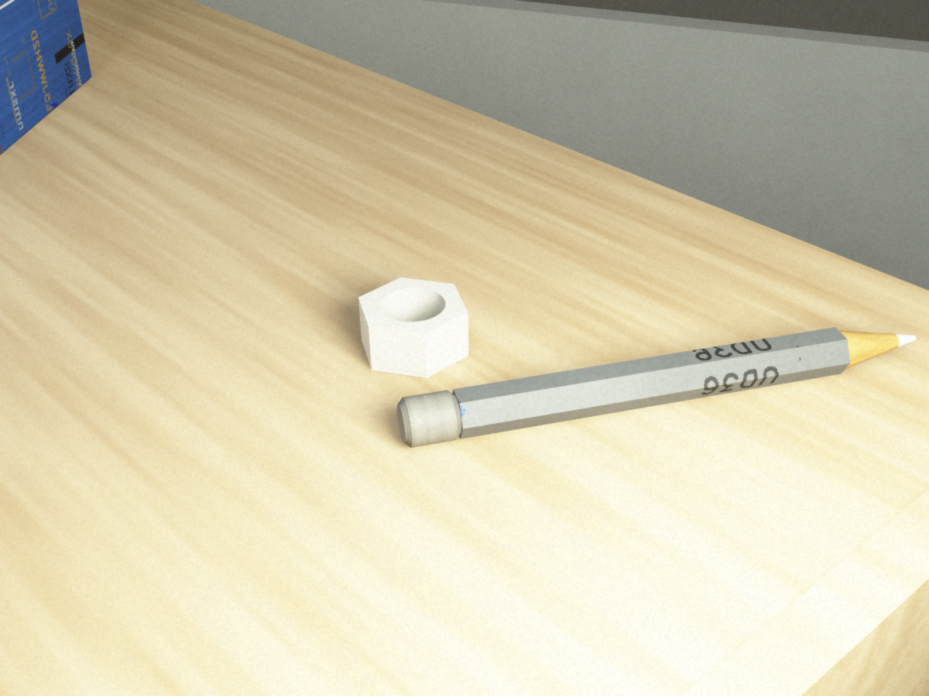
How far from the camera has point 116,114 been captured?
1.140 ft

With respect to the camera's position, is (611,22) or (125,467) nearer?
(125,467)

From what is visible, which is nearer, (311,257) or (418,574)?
(418,574)

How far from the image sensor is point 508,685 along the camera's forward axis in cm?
16.8

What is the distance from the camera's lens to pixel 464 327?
0.233m

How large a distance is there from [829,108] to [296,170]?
1.794 ft

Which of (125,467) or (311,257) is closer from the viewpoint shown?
(125,467)

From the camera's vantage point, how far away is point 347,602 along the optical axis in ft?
0.596

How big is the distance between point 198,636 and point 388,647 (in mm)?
28

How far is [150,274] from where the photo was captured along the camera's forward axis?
26.8 centimetres

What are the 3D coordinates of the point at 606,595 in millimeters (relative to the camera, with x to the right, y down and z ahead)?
(21, 37, 182)

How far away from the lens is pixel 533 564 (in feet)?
0.616

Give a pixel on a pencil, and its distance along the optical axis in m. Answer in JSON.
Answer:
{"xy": [635, 384], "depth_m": 0.216}

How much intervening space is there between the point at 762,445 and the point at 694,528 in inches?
1.04

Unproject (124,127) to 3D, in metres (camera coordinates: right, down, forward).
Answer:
(-0.095, -0.061, 0.339)

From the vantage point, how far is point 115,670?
17.1cm

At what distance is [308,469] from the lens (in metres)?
0.209

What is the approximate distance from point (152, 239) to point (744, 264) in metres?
0.135
